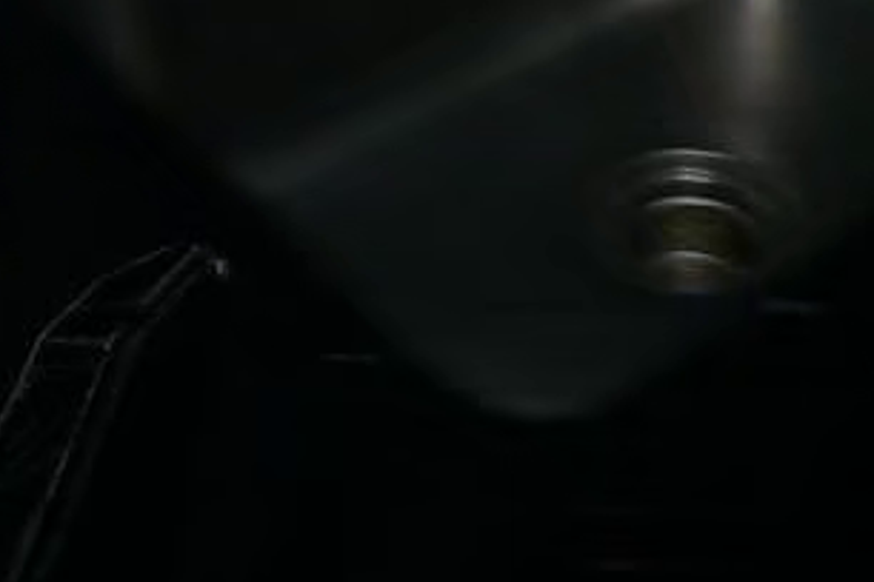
- Is the breadth of the drain located at 692,218 smaller than 200 mm? Return a boolean.
= true
